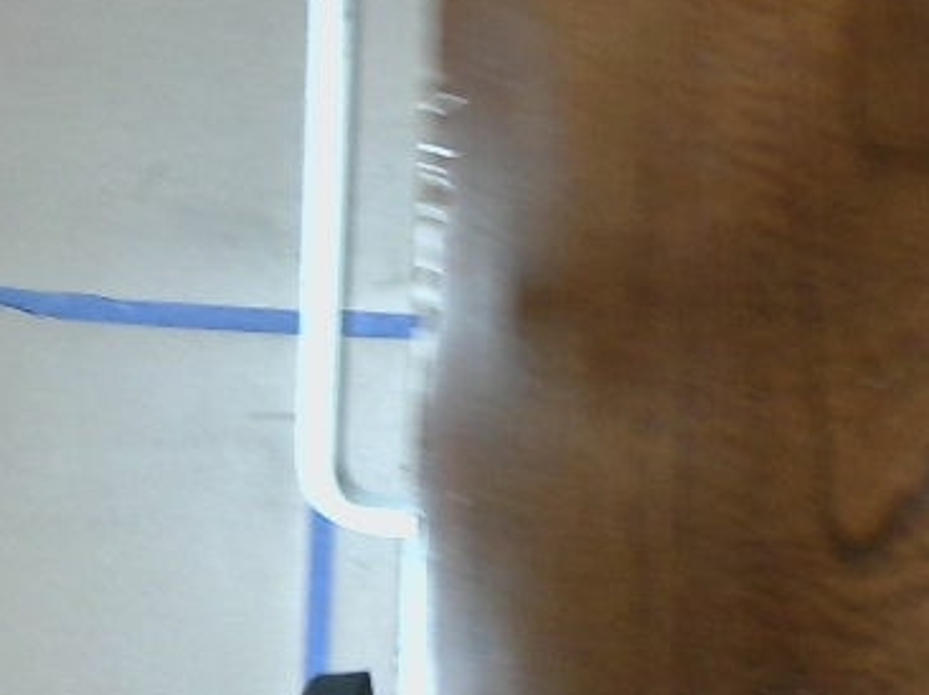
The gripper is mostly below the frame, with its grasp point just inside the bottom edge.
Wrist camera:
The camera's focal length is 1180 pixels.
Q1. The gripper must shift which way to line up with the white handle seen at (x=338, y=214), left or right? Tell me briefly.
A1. The answer is left.

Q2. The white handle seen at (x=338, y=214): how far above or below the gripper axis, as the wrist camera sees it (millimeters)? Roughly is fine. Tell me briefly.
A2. Approximately 45 mm up.

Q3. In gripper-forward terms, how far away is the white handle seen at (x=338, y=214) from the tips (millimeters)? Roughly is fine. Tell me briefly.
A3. 307 mm or so.

